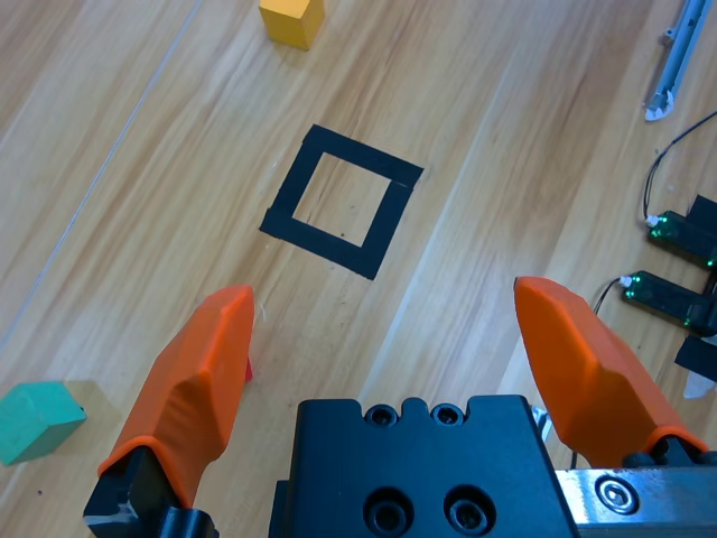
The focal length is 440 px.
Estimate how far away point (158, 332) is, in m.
0.353
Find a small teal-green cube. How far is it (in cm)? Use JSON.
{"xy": [39, 418], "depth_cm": 30.6}
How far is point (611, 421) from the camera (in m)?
0.093
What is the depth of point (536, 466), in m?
0.067
